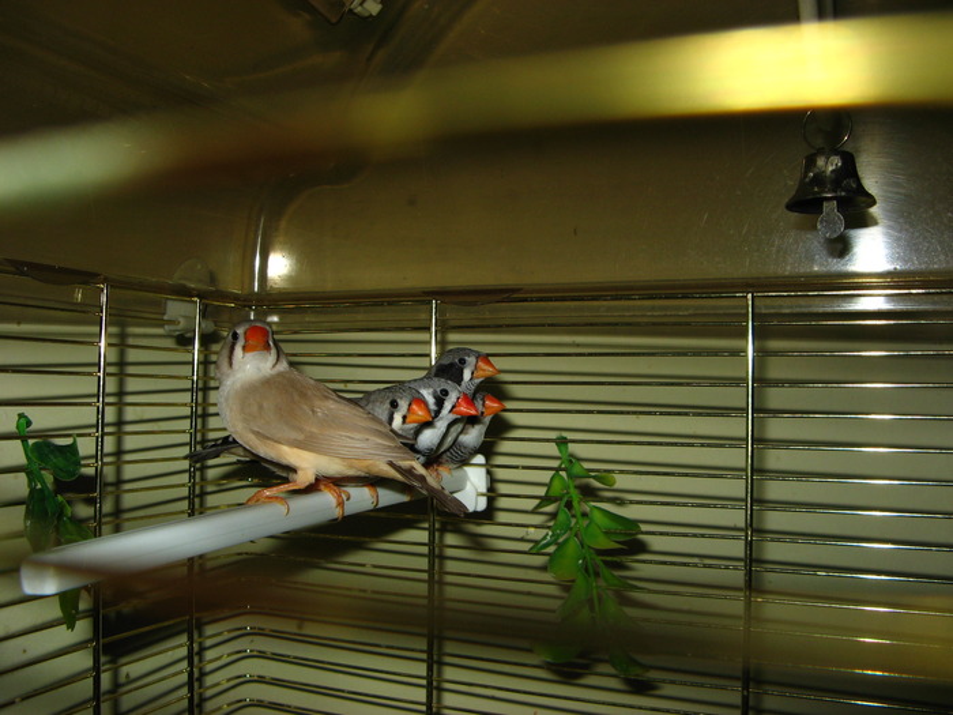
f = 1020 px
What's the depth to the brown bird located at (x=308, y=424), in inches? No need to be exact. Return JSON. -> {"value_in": 15}
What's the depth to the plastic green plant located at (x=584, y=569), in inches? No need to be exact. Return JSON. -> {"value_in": 16}
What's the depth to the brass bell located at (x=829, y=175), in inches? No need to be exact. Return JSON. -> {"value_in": 14}
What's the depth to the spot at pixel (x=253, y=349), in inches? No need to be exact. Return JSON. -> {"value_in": 16}
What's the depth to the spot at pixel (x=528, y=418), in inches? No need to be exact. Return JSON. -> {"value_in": 19}
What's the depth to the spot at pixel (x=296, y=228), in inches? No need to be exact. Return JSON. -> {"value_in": 19}
